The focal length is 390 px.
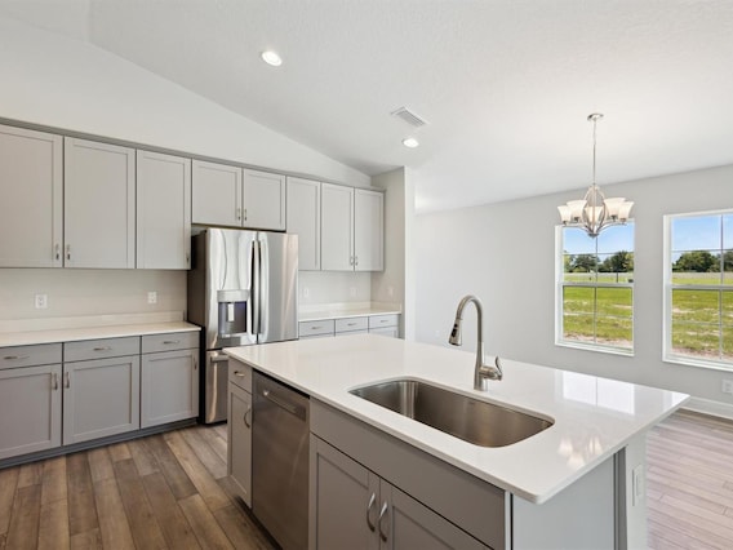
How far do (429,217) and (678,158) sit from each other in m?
3.77

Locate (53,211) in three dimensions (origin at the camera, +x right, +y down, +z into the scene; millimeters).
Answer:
(-2406, -491, 3012)

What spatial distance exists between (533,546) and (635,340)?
4205 mm

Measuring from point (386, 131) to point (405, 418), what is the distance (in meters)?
3.25

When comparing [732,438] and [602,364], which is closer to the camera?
[732,438]

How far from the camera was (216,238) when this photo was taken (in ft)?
11.3

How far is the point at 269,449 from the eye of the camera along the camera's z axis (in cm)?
194

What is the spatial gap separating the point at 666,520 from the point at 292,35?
3868mm

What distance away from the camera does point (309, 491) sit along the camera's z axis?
1626mm

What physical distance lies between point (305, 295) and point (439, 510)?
152 inches

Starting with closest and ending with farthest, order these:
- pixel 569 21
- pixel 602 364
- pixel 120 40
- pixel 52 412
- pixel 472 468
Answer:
pixel 472 468 → pixel 569 21 → pixel 52 412 → pixel 120 40 → pixel 602 364

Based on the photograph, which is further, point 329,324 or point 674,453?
point 329,324

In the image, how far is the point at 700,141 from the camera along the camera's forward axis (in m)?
3.29

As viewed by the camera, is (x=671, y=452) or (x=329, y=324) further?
(x=329, y=324)

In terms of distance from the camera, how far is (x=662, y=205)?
161 inches

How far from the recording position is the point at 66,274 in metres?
3.36

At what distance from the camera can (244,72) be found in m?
3.40

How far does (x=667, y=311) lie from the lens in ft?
13.4

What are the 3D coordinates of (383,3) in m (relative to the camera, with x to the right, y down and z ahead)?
(0.11, -1.68, 2.40)

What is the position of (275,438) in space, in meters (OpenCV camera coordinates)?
(-0.44, 0.79, 1.88)

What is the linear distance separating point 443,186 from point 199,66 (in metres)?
3.15

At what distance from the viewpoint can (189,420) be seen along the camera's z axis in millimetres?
3464

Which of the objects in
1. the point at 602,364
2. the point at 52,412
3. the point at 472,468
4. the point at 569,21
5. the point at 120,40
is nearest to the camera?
the point at 472,468
